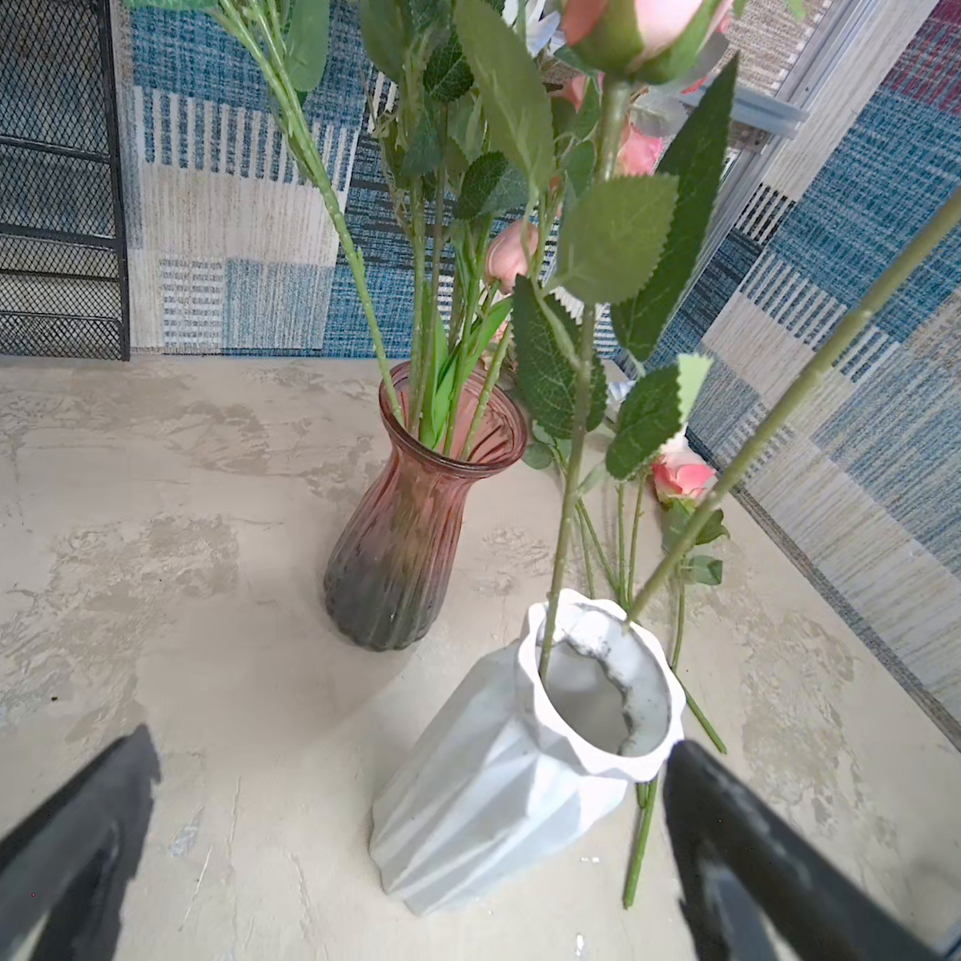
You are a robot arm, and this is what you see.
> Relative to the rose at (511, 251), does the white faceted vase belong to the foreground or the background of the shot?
the foreground
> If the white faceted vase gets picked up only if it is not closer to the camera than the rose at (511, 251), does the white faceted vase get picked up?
no
